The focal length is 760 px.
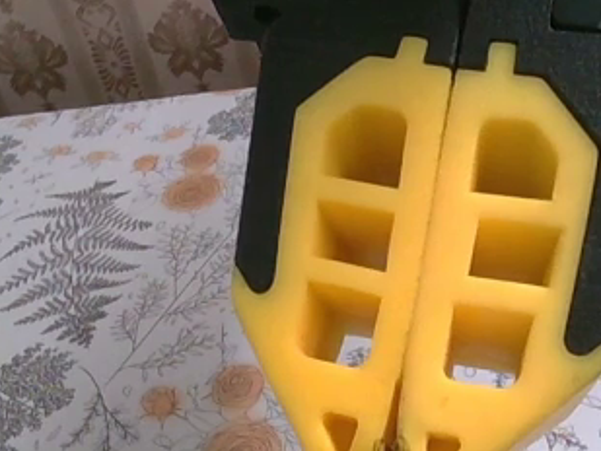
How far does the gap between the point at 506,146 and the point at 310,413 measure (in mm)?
44

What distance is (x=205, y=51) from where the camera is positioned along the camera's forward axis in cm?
66.3

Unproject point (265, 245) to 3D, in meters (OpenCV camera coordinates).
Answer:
(-0.005, 0.003, 0.104)

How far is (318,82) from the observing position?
10.3 centimetres

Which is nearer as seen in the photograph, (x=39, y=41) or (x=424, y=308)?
(x=424, y=308)

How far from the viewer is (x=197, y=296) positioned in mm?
439

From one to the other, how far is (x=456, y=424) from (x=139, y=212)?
0.44m

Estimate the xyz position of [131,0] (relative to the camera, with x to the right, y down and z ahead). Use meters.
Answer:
(-0.137, -0.183, 0.637)

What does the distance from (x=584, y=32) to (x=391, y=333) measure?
0.05m

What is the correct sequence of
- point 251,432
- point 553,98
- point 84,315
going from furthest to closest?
point 84,315, point 251,432, point 553,98

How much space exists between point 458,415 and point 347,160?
38 mm

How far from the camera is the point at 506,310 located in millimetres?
94

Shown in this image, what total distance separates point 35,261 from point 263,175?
41.8 centimetres

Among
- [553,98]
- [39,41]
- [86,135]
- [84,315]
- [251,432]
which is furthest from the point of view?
[39,41]

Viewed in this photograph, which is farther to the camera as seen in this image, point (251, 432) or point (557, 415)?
point (251, 432)

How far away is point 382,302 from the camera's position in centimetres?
9.8

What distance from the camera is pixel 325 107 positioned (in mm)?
103

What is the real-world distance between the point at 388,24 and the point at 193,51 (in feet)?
1.91

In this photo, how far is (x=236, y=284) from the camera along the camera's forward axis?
0.345ft

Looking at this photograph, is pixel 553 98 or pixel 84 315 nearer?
pixel 553 98

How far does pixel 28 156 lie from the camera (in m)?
0.59

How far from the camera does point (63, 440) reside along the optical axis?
0.38 m

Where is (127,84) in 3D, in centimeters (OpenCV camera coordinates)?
(-15.1, -12.4, 68.6)
